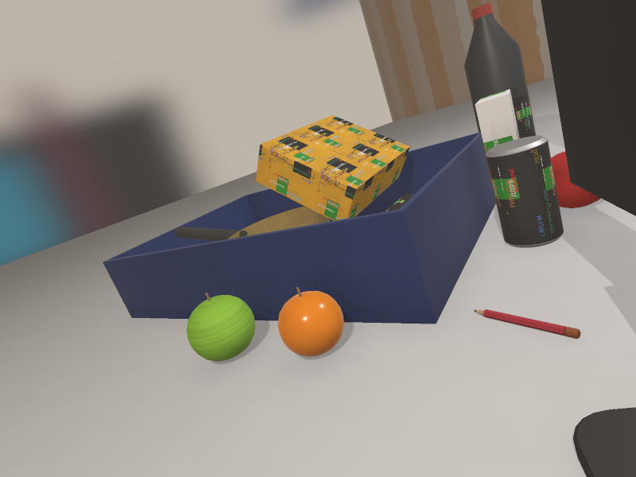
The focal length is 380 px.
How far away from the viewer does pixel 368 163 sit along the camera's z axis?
0.593 meters

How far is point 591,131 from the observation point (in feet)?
0.929

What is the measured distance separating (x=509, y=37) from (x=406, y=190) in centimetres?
30.0

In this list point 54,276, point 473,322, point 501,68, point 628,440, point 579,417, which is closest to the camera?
point 628,440

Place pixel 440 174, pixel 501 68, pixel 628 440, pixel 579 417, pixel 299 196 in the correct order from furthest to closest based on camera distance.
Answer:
pixel 501 68
pixel 299 196
pixel 440 174
pixel 579 417
pixel 628 440

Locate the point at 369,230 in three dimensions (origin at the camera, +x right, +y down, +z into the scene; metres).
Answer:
(0.050, -0.007, 0.372)

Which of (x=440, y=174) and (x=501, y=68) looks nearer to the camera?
(x=440, y=174)

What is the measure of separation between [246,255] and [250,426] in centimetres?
21.4

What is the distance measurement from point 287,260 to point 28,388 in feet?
1.521

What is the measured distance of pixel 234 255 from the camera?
496mm

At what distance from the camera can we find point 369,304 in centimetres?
41.0

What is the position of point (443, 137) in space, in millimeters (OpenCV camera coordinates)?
(574, -461, 1747)

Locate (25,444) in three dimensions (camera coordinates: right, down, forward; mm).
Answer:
(-325, 228, 422)

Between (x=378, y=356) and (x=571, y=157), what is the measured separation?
24.8cm

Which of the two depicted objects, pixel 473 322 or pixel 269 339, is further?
pixel 269 339

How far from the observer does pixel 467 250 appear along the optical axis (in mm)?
489

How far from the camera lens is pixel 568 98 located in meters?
0.308

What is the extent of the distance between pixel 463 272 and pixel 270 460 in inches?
11.82

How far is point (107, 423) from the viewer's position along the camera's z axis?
405 millimetres

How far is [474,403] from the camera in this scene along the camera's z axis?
26.8 cm

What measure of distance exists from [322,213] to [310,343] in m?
0.244

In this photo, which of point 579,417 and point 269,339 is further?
point 269,339

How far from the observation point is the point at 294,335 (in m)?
0.366
